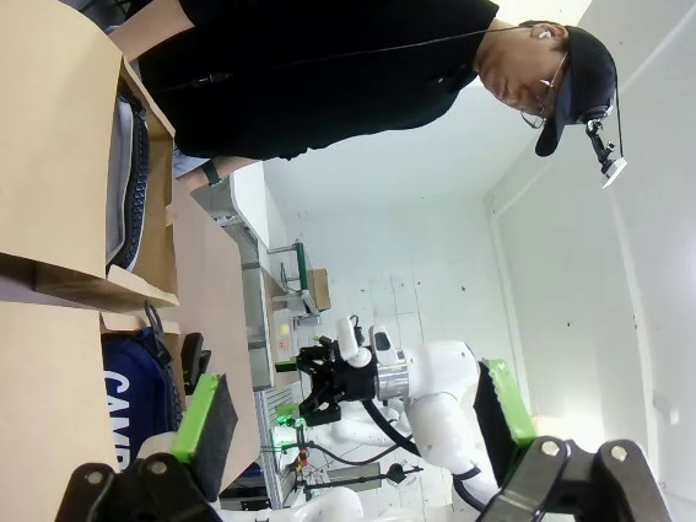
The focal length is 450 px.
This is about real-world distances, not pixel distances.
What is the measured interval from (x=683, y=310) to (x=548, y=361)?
1427 mm

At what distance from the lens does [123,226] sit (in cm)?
38.1

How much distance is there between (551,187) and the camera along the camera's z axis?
290.1 cm

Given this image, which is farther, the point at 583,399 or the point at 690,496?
the point at 583,399

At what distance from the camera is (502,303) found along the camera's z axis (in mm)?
3664

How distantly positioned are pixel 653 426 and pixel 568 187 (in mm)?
1617

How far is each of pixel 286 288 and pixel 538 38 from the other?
206.5 cm

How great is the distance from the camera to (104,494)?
7.8 cm

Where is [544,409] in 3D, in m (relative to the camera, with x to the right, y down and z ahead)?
(1.513, 1.150, 3.087)

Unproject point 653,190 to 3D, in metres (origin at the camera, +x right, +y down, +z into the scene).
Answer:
(1.575, -0.355, 1.903)

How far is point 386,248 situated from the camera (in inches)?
151.11

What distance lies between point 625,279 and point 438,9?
2.20 metres

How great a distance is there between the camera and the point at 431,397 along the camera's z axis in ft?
2.33

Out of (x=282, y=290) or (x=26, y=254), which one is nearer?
(x=26, y=254)

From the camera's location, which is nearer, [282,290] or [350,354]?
[350,354]

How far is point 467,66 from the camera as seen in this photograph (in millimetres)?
668

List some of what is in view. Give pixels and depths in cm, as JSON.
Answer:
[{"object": "pencil case", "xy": [128, 398], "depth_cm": 37.5}]

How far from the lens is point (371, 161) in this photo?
3348 millimetres
